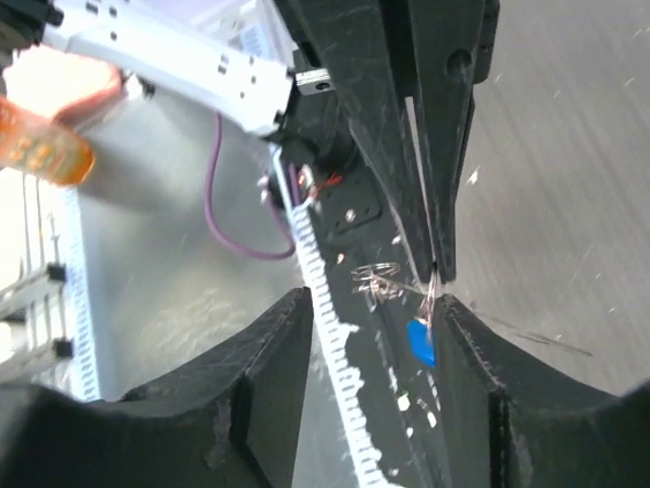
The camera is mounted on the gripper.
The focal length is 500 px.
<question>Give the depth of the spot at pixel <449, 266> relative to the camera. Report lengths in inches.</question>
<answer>approx. 6.9 inches</answer>
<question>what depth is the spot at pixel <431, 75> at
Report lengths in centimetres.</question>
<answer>approx. 14.0 centimetres</answer>
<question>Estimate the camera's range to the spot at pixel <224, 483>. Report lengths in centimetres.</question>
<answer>approx. 6.9 centimetres</answer>
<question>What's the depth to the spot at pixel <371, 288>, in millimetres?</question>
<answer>approx. 559 millimetres</answer>
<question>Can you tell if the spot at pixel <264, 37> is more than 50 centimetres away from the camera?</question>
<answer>yes</answer>
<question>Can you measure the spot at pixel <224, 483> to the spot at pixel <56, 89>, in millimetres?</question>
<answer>approx. 929 millimetres</answer>
